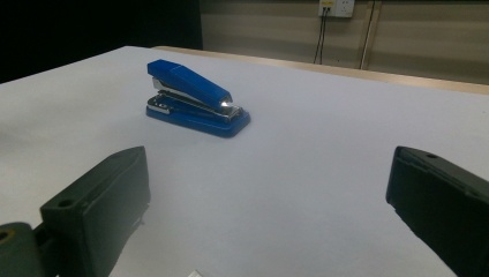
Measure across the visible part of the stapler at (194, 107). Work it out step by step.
Actual span ~ 5.9 cm
Edge pixels: (189, 127), (202, 77)
Span in the image = sqrt((202 - 189)**2 + (127 - 77)**2) = 52 px
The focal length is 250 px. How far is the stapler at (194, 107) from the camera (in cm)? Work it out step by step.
Distance = focal length * actual span / span in the image = 250 * 5.9 / 52 = 28.4 cm
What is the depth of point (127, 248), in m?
0.164
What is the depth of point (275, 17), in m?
1.450
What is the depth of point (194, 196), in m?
0.200
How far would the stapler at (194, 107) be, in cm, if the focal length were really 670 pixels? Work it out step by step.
Distance = focal length * actual span / span in the image = 670 * 5.9 / 52 = 76.0 cm
